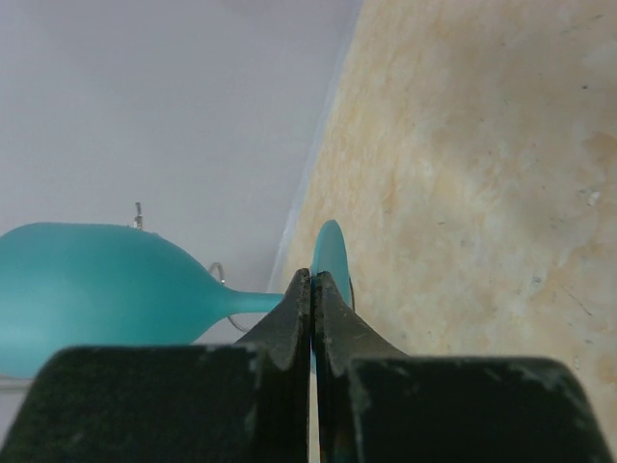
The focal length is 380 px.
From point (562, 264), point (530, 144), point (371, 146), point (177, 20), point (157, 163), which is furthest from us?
point (157, 163)

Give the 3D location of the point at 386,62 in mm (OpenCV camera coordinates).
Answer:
(83, -195, 429)

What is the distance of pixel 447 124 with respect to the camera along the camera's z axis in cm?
31.3

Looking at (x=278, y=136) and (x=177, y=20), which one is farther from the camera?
(x=278, y=136)

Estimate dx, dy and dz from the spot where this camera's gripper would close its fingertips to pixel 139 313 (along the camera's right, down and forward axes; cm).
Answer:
(-7.7, 1.7, 1.4)

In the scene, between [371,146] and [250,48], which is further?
[250,48]

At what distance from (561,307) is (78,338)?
9.43 inches

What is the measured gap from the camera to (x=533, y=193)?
228 mm

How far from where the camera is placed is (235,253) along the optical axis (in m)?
0.728

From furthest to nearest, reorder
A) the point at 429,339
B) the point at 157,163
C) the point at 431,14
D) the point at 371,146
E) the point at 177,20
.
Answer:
the point at 157,163 → the point at 177,20 → the point at 371,146 → the point at 431,14 → the point at 429,339

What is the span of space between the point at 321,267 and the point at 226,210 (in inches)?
21.79

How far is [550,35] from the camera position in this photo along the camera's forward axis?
23.0 cm

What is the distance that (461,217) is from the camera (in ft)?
0.933

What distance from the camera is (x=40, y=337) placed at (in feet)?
0.519

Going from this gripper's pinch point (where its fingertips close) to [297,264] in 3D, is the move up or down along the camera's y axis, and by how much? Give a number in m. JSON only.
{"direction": "down", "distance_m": 0.036}

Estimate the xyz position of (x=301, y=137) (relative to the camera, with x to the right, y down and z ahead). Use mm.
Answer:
(-20, -158, 631)

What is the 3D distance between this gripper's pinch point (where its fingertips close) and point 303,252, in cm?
47.3

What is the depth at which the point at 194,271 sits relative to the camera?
18.4cm

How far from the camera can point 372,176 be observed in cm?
42.6

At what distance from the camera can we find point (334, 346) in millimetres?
76

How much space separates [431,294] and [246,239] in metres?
0.469

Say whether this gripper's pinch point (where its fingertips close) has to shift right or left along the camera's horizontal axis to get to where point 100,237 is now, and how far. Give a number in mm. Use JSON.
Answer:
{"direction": "left", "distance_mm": 103}

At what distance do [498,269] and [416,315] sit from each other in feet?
0.309

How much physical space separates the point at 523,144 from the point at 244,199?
0.503 m

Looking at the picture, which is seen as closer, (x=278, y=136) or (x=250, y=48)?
(x=250, y=48)

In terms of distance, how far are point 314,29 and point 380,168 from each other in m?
0.274

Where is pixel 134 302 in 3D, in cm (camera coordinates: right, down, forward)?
(-7.8, 3.1, 16.4)
